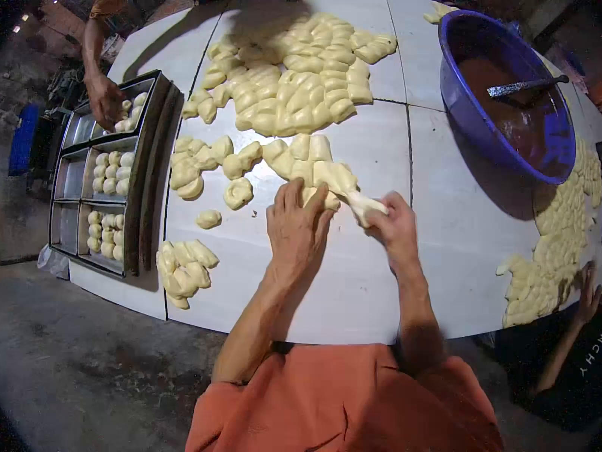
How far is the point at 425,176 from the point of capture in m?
0.39

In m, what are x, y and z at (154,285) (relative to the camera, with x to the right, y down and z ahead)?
(-0.330, 0.133, 0.432)

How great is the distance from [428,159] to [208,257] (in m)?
0.47

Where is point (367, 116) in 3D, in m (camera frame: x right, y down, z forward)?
(0.130, -0.218, 0.407)

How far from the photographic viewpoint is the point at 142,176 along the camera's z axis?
15.33 inches

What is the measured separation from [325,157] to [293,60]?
0.24 m

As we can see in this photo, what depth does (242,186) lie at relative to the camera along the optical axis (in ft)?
1.36

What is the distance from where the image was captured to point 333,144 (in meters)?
0.41

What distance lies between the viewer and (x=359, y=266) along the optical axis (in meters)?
0.40

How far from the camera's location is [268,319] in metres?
0.34

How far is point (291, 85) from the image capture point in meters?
0.40

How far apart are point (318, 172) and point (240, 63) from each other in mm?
329

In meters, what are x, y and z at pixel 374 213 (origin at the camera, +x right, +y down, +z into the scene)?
(0.112, -0.019, 0.341)

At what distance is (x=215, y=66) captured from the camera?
42.6cm

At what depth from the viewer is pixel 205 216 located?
1.353 feet
